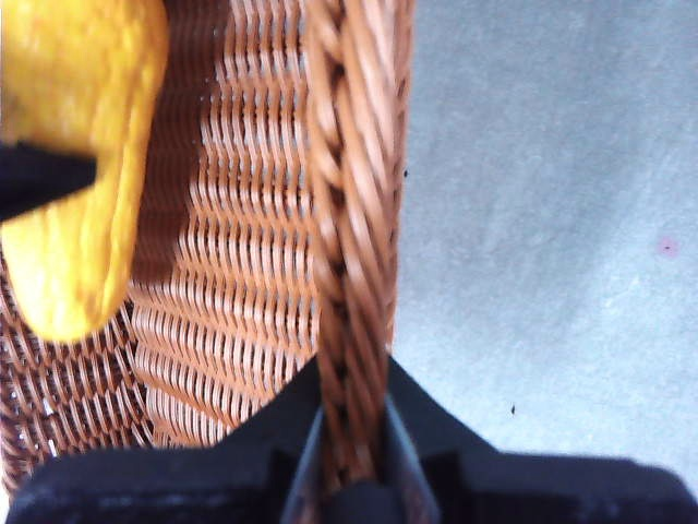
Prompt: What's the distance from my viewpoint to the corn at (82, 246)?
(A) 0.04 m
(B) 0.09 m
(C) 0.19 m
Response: C

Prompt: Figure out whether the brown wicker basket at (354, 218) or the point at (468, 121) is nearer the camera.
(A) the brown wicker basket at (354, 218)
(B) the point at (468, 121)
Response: A

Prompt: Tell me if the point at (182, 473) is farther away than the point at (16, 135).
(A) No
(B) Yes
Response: A

